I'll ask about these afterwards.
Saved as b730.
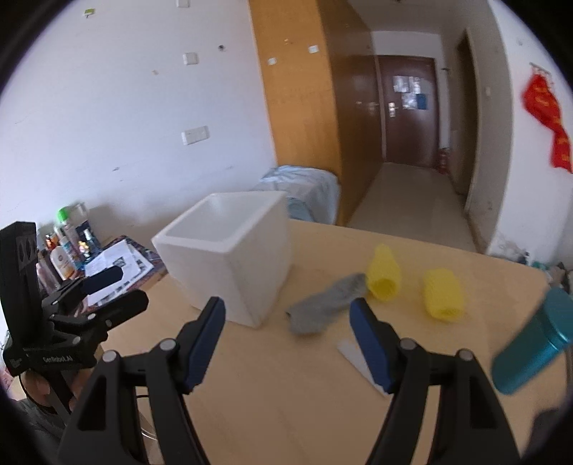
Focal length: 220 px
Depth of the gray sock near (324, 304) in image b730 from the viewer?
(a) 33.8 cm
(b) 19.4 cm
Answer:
(a)
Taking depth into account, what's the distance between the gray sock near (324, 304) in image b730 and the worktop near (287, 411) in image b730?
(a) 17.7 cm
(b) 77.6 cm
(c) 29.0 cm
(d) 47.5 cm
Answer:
(a)
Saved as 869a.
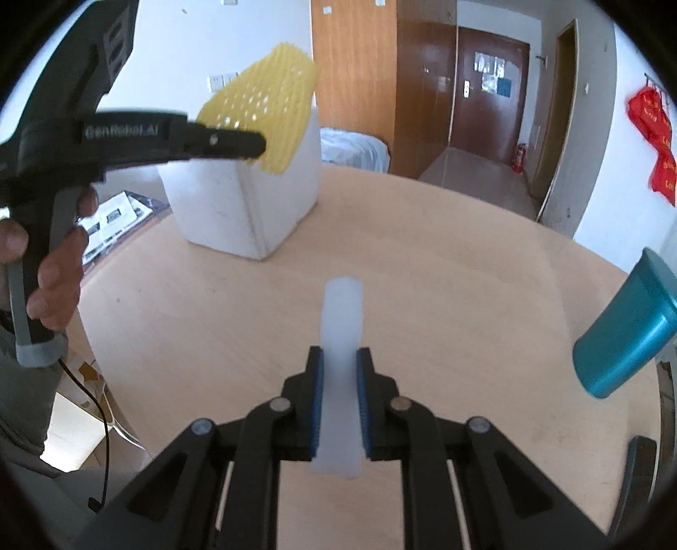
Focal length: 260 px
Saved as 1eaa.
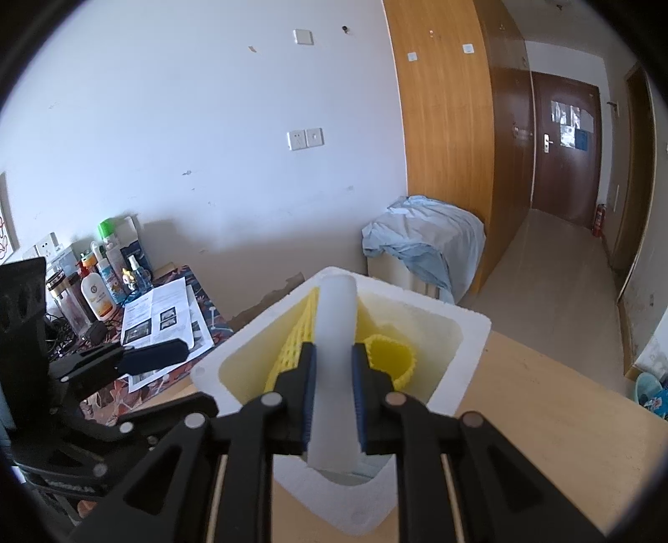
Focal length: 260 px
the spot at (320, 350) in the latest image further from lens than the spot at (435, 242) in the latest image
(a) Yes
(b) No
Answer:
(b)
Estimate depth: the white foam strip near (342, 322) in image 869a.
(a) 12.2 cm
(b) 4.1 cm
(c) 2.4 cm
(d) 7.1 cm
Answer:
(a)
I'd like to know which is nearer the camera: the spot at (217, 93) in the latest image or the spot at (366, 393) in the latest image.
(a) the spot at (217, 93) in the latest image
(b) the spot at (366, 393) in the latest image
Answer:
(b)
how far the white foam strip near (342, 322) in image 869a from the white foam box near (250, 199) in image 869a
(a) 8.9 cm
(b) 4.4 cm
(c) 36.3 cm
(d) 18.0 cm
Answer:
(d)
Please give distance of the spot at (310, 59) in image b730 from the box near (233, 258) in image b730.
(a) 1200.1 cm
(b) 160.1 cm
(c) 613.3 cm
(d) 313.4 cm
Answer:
(b)
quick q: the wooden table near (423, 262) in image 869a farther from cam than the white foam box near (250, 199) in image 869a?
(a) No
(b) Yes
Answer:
(b)
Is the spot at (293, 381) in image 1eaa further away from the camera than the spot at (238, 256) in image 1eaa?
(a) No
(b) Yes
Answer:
(a)
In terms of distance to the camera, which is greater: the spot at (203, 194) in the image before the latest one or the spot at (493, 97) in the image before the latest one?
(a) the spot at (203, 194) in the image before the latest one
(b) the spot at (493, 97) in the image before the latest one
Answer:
(b)
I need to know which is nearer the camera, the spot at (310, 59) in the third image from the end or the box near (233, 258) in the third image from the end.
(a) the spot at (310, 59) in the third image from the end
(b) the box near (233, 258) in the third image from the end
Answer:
(b)
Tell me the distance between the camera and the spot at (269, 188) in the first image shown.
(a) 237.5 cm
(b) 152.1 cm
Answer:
(b)
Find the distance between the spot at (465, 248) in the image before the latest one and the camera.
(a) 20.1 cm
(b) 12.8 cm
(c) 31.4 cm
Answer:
(c)
